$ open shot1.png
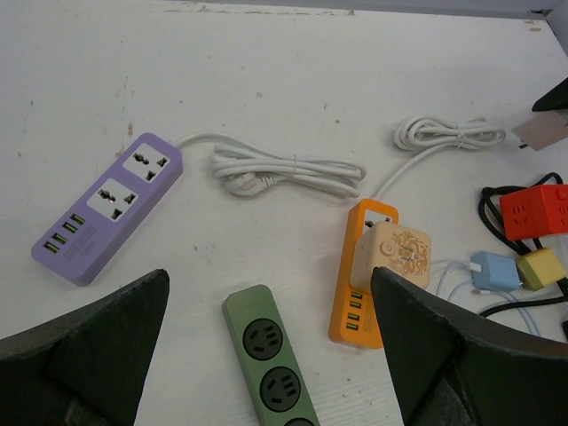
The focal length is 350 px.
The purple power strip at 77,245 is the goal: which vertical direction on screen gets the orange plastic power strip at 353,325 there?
up
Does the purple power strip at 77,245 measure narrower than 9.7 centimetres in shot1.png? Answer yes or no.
yes
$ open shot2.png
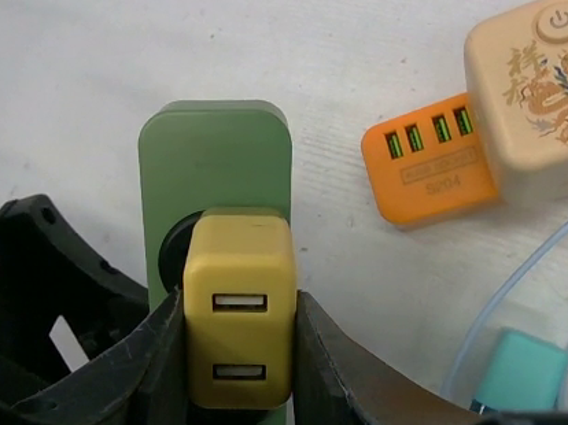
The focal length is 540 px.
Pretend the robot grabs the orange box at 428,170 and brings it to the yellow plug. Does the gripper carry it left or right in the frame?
left
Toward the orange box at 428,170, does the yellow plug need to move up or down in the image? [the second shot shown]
up
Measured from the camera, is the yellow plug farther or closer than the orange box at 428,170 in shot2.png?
closer
